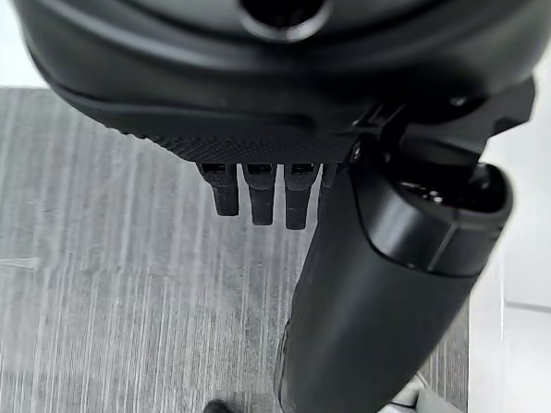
Please tell me the depth of the surface at (152, 180) as seen from the camera. Give it in inches. Tell me briefly.

About 23 inches from the camera.

Is the distance from the camera to the surface at (311, 305) smaller than the distance from the camera to the surface at (201, 249)?

Yes

The surface at (391, 344) further away than the surface at (59, 147)?

No

Estimate the distance from the camera to the surface at (366, 392). Give it in inches. Tell me briefly.

Maybe 3 inches.

Are the camera and the surface at (507, 342) separated by more than 40 inches?

No

How far is the surface at (507, 342) from the surface at (152, 180)? Give it in inches. Tell me briefly.

Close to 29 inches.

Let me check the distance from the surface at (311, 305) to the surface at (201, 249). Give it in inches. Tell me briefly.

Looks like 21 inches.

